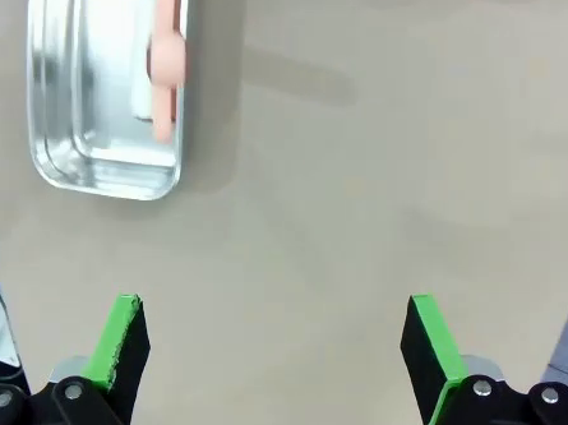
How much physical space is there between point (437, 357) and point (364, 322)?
30.6 centimetres

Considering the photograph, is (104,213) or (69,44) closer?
(69,44)

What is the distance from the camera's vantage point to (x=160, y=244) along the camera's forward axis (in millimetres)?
402

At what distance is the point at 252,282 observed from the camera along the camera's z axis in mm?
404

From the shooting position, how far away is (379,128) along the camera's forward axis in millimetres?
339

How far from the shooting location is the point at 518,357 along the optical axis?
400 mm

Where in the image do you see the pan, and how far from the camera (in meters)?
(106, 64), 0.346 meters

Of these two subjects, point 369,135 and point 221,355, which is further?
point 221,355

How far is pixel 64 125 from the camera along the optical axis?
0.35 meters

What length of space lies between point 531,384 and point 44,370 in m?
0.56

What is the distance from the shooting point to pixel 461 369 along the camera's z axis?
10.0cm

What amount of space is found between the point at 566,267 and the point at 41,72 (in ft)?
1.54

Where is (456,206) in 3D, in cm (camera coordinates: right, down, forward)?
(13.8, -0.4, 35.3)

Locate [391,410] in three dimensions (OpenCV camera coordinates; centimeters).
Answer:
(11.0, 20.5, 44.0)

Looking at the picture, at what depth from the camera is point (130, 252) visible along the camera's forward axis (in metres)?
0.41

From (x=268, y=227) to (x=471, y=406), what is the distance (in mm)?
300

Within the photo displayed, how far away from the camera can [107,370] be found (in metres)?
0.10

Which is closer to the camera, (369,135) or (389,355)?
(369,135)
